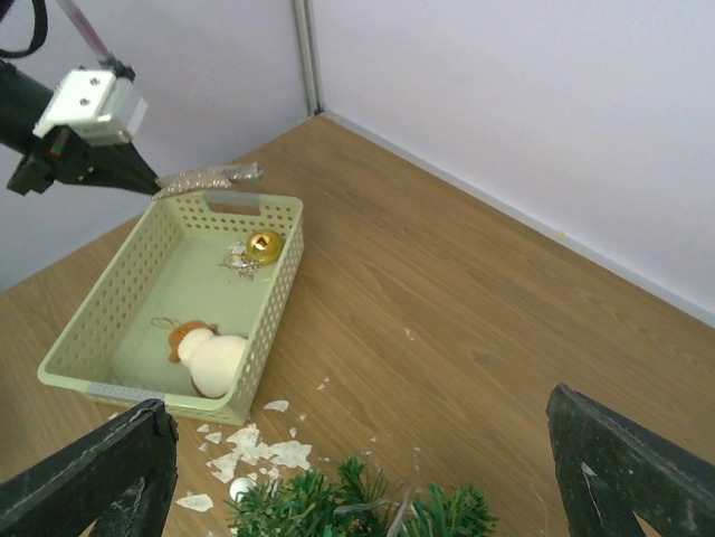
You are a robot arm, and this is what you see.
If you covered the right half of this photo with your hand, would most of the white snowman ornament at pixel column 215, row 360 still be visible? yes
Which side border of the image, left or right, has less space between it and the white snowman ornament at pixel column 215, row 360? left
